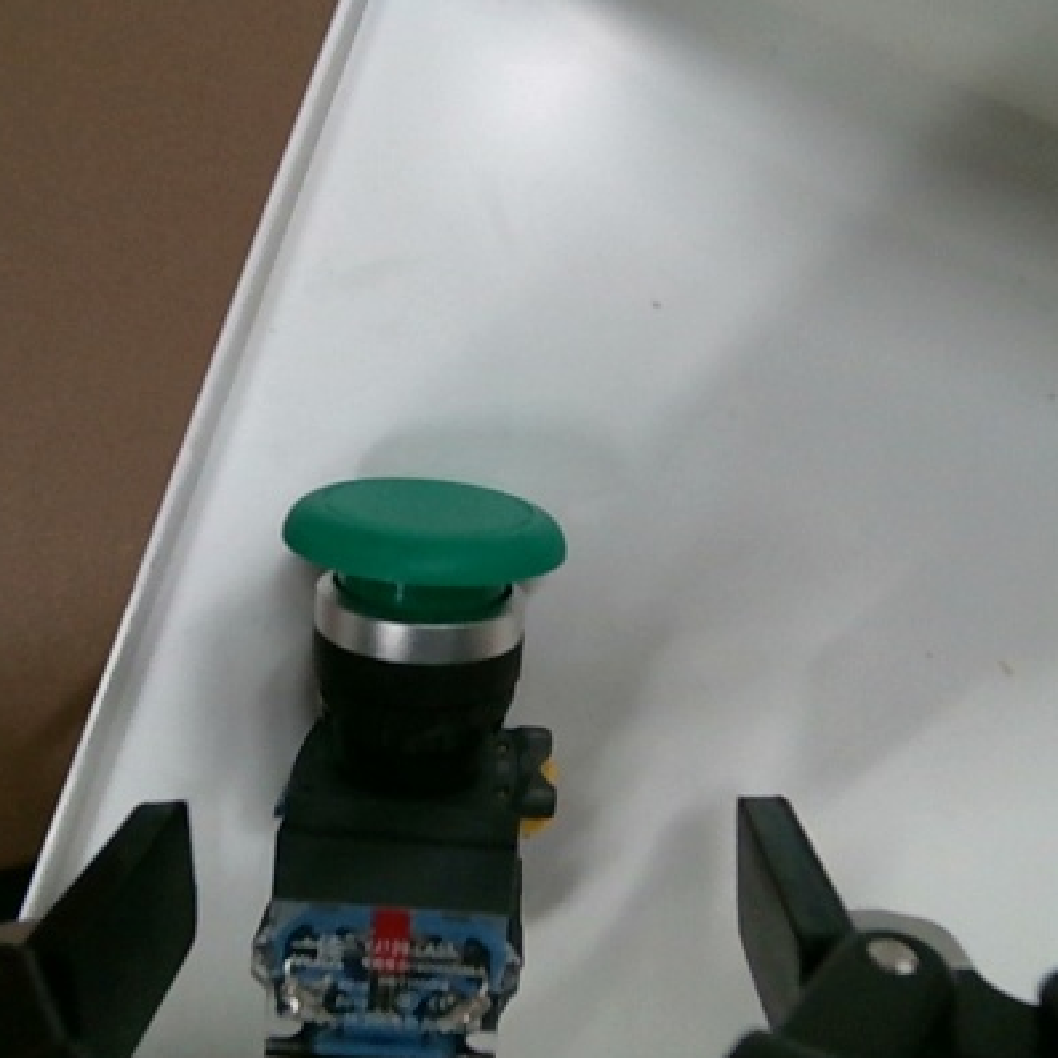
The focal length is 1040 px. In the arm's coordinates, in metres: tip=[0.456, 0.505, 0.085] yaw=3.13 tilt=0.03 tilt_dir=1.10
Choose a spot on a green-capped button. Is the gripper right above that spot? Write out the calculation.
Green-capped button: at (417, 688)
Going straight down, the gripper lands at: (463, 827)
Error right in the image: about -0.007 m
Error up in the image: about 0.020 m
Image right, in the arm's axes = (cos(yaw), sin(yaw)) = (cos(3.13), sin(3.13)) = (-1.000, 0.012)
Image up, in the arm's axes = (-sin(yaw), cos(yaw)) = (-0.012, -1.000)
Move = error right * image right + error up * image up = -0.007 * (-1.000, 0.012) + 0.020 * (-0.012, -1.000) = (0.007, -0.020) m
New position = tip + move = (0.456, 0.505) + (0.007, -0.020) = (0.463, 0.485) m
Distance to move = sqrt(0.007^2 + (-0.020)^2) = 0.021 m
Lined up (within 0.02 m)? 0.021 >= 0.02, so no
